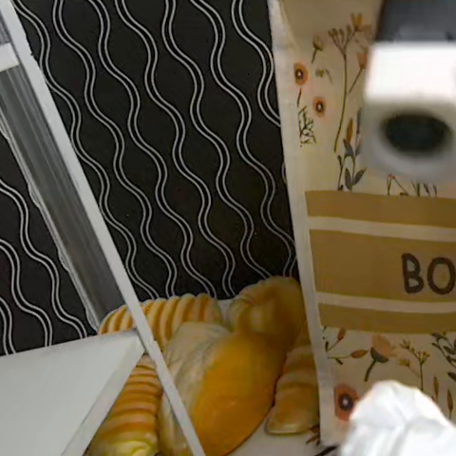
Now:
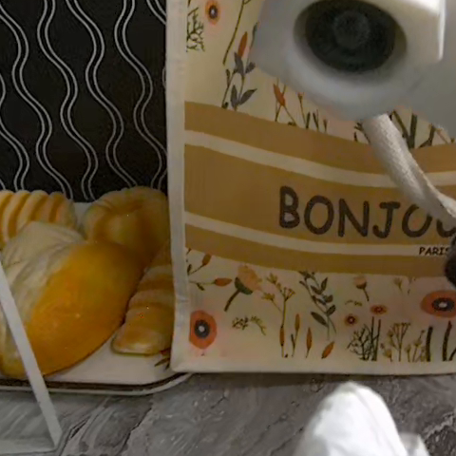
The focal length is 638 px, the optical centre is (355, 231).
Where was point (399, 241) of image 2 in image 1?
out of view
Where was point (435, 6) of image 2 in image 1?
moved
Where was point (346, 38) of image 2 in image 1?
moved
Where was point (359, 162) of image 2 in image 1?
out of view
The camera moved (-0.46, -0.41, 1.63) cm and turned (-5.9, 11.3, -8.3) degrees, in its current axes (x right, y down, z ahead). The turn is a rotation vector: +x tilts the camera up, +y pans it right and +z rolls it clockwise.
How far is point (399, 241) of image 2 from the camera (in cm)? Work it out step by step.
Match in image 1: out of view, so can't triangulate
Depth by eye ≈ 41.0 cm
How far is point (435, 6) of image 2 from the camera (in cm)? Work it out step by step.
Match in image 1: it moved, so can't triangulate
Depth by eye ≈ 11.2 cm
